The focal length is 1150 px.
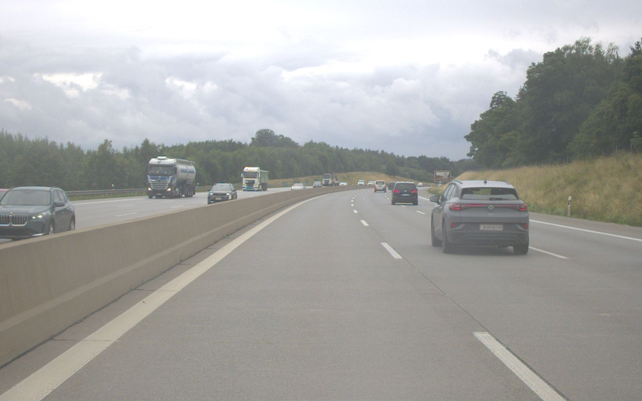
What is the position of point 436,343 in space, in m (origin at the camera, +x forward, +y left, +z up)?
(11.11, -1.11, -1.37)

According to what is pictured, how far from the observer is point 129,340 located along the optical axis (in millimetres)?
10942

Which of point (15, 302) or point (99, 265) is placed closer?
point (15, 302)

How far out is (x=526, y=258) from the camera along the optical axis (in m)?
23.8

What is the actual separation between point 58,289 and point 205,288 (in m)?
5.04

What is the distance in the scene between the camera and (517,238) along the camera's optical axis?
22.7 meters

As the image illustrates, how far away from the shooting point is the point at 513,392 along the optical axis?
27.7ft

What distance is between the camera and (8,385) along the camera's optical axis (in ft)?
28.1

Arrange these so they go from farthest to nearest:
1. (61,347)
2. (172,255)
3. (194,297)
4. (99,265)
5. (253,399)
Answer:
(172,255), (194,297), (99,265), (61,347), (253,399)

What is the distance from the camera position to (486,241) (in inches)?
899

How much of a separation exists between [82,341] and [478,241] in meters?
13.2

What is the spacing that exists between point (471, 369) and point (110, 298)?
546 centimetres

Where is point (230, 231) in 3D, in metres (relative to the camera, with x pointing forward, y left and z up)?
(29.79, 2.35, -0.80)

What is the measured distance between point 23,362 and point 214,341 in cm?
209

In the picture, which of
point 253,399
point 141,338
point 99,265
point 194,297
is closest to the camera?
point 253,399

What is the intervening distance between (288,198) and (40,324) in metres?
54.1

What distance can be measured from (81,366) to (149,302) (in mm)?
4807

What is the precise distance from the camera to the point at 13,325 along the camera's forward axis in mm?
9566

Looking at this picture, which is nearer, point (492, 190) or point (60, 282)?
point (60, 282)

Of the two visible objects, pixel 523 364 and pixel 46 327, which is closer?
pixel 523 364

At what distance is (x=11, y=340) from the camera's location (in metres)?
9.28

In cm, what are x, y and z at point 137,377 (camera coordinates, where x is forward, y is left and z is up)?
(893, 142, -137)

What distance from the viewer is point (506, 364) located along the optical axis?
9832 millimetres
